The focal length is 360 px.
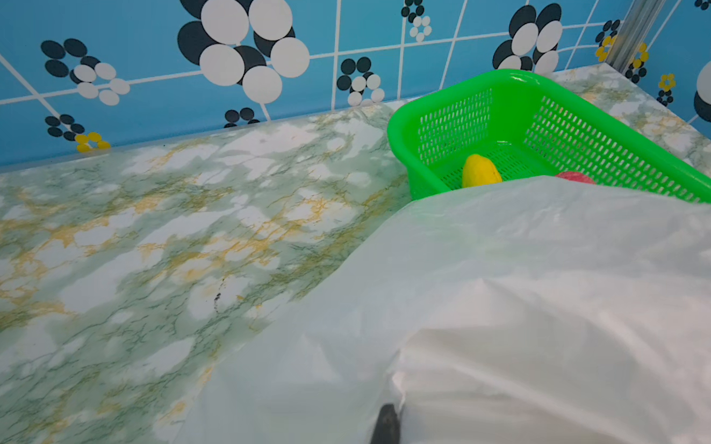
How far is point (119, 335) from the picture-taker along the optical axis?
1.186 feet

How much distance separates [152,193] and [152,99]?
0.14m

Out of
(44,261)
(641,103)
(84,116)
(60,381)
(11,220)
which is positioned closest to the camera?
(60,381)

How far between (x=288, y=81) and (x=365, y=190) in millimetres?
214

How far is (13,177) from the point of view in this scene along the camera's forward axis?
1.589 feet

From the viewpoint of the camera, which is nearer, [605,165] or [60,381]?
[60,381]

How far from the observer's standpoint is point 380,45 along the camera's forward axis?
556 millimetres

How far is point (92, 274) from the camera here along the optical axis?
401mm

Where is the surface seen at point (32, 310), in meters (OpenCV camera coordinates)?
(-0.299, 0.077, 0.379)

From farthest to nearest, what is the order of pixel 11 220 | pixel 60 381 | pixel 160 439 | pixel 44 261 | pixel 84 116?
pixel 84 116 → pixel 11 220 → pixel 44 261 → pixel 60 381 → pixel 160 439

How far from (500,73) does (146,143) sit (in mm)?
493

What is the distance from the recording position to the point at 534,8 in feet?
1.92

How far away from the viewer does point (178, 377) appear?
33.6 centimetres

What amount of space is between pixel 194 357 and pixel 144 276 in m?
0.11

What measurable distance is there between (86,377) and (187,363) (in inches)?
3.14

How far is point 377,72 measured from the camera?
1.924 feet

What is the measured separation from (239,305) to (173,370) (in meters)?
0.07

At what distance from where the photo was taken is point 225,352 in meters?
0.35

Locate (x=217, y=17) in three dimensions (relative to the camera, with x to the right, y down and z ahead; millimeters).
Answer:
(-169, -241, 474)

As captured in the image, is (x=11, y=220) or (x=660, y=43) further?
(x=660, y=43)

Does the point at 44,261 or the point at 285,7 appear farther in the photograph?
the point at 285,7

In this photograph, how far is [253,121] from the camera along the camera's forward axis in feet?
1.91

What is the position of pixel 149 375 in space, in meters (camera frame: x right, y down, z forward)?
(-0.176, 0.124, 0.338)
